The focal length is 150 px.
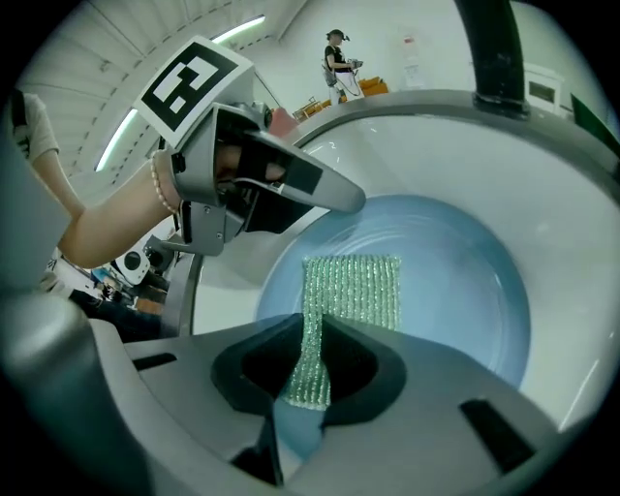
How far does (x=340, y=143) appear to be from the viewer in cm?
19.9

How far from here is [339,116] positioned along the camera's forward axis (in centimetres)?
18.2

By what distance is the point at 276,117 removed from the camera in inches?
33.52

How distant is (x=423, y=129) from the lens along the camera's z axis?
0.106 m

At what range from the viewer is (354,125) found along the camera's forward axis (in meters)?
0.179

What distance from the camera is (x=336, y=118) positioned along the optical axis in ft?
0.603

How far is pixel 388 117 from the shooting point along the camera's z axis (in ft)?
0.439

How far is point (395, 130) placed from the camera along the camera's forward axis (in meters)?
0.135

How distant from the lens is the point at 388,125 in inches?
5.49
